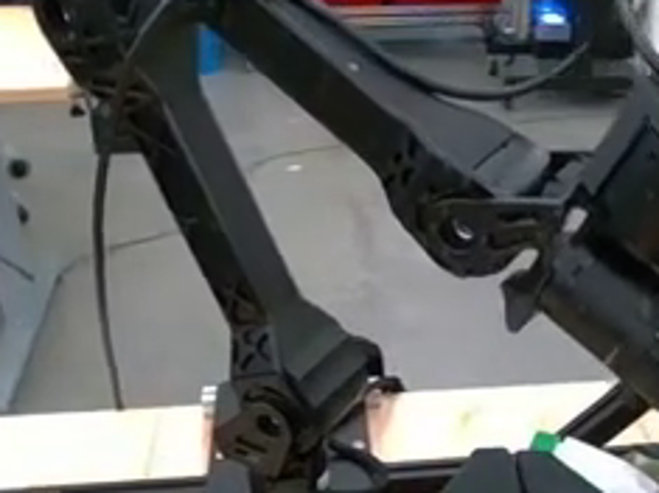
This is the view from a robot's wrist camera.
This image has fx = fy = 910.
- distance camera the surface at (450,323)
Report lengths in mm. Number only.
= 2446
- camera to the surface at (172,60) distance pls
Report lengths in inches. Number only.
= 21.4
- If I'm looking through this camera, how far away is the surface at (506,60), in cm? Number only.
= 425.3
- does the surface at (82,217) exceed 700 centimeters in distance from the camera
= No
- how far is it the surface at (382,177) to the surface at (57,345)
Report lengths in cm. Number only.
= 207.2
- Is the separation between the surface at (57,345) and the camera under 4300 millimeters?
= Yes
